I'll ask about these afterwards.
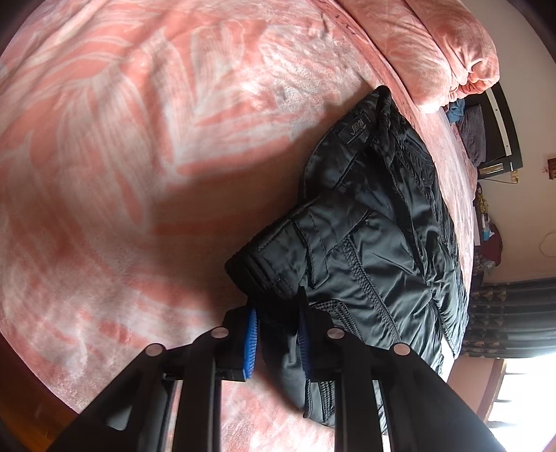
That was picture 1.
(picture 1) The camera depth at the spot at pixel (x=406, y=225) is 8.3 inches.
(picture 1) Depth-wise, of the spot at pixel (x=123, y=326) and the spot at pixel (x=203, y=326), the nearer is the spot at pixel (x=123, y=326).
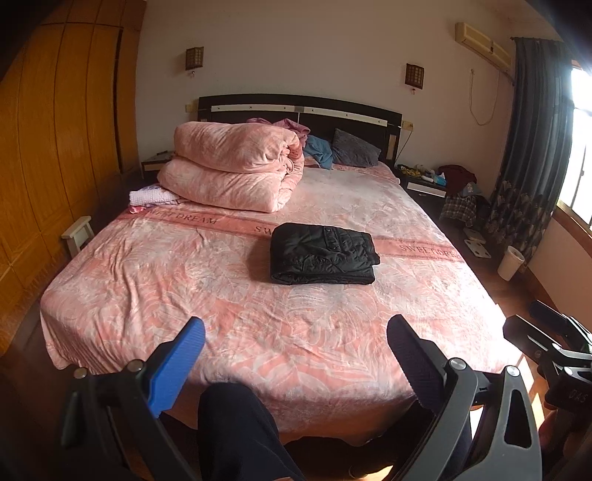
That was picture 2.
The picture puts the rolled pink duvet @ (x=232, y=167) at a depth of 35.8 inches.
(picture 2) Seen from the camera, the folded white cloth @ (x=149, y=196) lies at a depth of 36.4 inches.
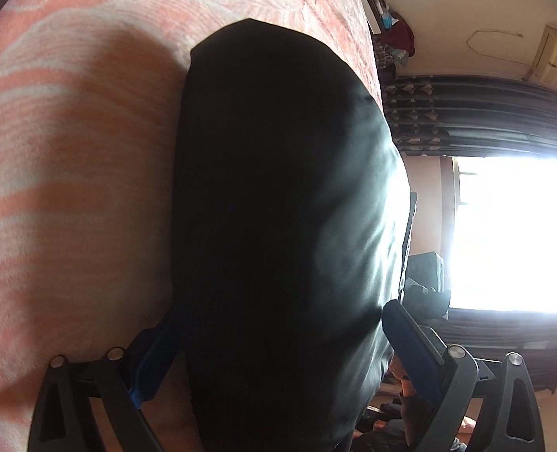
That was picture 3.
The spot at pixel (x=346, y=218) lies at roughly 3.4 inches from the camera.
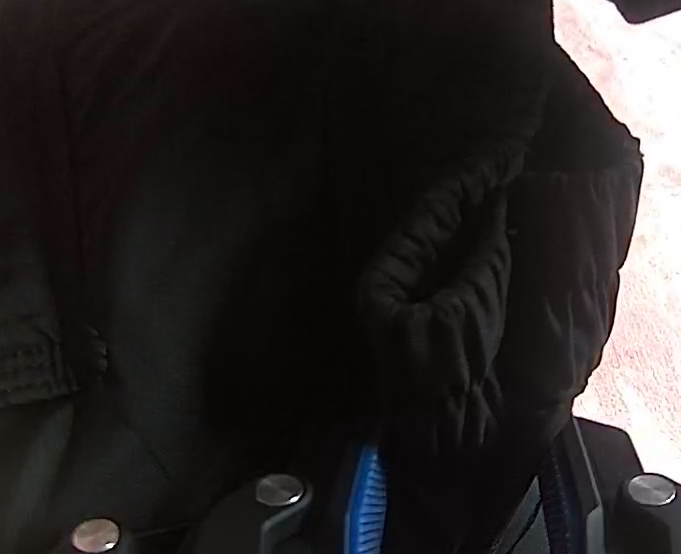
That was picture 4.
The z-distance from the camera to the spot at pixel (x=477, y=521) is 3.9 inches.
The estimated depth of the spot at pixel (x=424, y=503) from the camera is 3.7 inches.
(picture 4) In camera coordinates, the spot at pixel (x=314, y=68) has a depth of 5.2 inches.
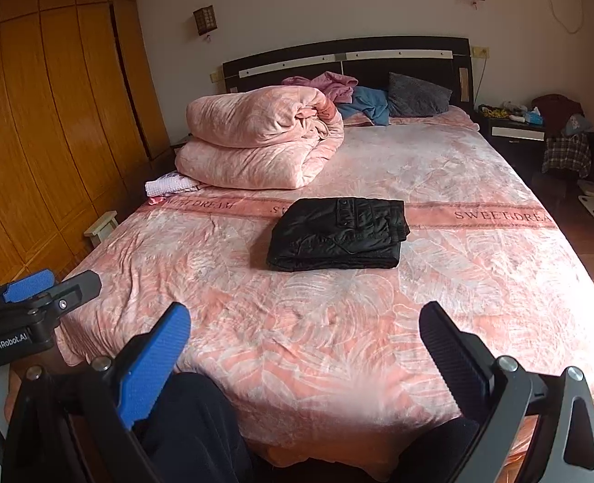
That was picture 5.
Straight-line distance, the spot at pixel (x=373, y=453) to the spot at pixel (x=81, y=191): 91.6 inches.
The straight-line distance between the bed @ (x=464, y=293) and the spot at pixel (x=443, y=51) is 73.2 inches.
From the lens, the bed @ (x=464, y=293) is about 20.1 inches away.
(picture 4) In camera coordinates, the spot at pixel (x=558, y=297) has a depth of 3.7 inches.
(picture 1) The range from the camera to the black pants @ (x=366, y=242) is 6.5 inches.
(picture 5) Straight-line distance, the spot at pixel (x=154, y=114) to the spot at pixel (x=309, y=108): 79.8 inches.
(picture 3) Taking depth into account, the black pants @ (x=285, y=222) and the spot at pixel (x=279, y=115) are 1.5 inches apart.
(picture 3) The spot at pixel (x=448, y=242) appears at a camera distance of 73.0 inches.
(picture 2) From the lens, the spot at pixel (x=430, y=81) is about 58.4 inches away.
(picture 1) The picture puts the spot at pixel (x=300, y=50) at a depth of 7.1 inches.
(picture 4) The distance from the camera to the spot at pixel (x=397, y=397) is 3.6 inches.
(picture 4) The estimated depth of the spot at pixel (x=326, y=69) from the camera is 5.1 inches.
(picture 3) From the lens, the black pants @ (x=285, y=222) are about 3.0 inches away.
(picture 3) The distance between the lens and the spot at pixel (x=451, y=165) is 71.5 inches.
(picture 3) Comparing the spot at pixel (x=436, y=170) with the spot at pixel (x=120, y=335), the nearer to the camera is the spot at pixel (x=120, y=335).
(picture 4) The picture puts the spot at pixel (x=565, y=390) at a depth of 3.7 inches.
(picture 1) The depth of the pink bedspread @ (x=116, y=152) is 3.4 inches.
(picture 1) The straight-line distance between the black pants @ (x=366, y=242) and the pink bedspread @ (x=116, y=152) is 7.1 inches.
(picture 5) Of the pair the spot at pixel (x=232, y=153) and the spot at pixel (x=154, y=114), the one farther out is the spot at pixel (x=154, y=114).
